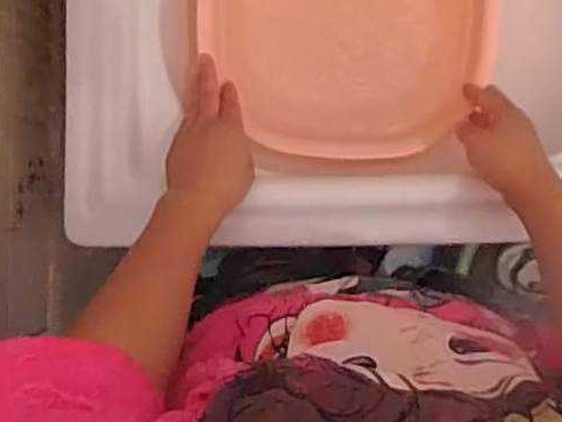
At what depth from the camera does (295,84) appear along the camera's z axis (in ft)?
2.61

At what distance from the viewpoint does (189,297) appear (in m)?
0.52

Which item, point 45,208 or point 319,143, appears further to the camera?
point 45,208

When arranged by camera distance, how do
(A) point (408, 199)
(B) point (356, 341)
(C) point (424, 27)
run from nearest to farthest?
1. (B) point (356, 341)
2. (A) point (408, 199)
3. (C) point (424, 27)

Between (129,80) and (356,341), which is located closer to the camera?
(356,341)

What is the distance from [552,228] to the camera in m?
0.53

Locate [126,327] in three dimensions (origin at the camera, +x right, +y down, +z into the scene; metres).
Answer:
(-0.095, 0.071, 0.460)

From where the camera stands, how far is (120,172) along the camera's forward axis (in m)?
0.68

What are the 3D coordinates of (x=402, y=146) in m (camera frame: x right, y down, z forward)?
(0.116, -0.062, 0.714)

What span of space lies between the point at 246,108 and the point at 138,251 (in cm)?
32.2

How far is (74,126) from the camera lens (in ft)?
2.21

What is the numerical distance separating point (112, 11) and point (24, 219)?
0.758ft

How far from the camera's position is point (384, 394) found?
0.38m

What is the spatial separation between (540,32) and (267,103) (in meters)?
0.30

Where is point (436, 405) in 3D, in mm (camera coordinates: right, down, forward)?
(74, 92, 367)

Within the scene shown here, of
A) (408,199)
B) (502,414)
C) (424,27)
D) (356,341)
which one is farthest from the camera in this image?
(424,27)

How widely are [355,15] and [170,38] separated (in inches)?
8.13

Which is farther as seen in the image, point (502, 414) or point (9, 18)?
point (9, 18)

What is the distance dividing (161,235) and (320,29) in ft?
1.17

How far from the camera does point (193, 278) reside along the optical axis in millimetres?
529

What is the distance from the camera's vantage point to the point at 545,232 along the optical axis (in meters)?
0.54

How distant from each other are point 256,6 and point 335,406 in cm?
50.4

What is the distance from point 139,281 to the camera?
1.603 feet
